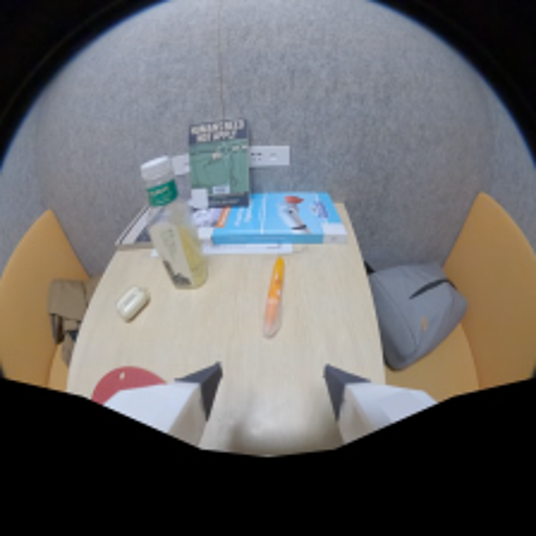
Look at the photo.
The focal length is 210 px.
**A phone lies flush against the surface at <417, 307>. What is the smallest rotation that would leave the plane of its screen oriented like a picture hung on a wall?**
76 degrees

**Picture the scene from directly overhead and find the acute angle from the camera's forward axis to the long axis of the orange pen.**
9 degrees

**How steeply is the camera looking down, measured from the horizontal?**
44 degrees

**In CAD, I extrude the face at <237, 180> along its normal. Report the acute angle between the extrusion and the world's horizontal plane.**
16 degrees

